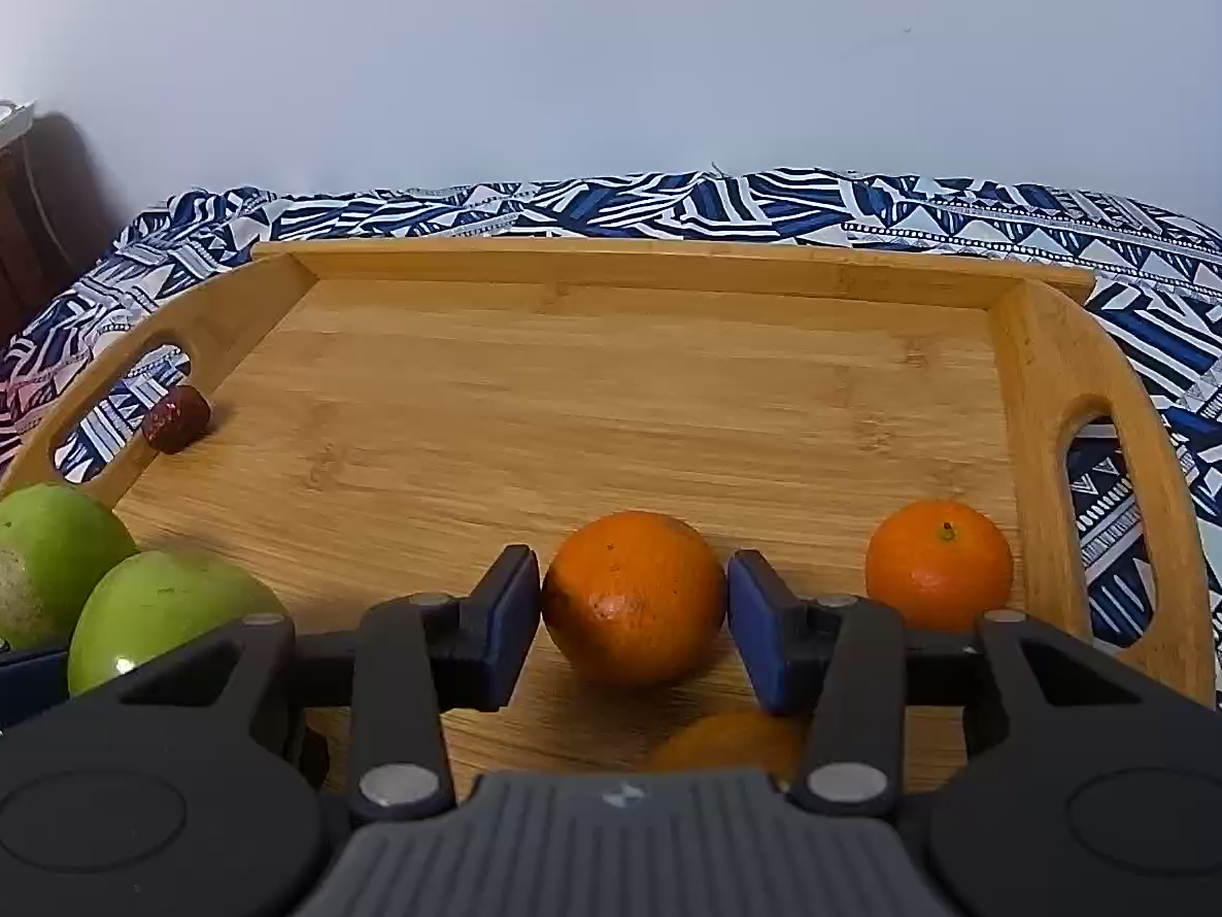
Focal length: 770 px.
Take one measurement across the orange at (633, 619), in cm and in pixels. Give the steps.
Actual size ~ 3.3 cm
Endpoints: (633, 511), (633, 686)
Size in the image = 686 - 511 = 175 px
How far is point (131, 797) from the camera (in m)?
0.047
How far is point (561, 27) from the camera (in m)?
0.442
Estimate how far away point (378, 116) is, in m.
0.498
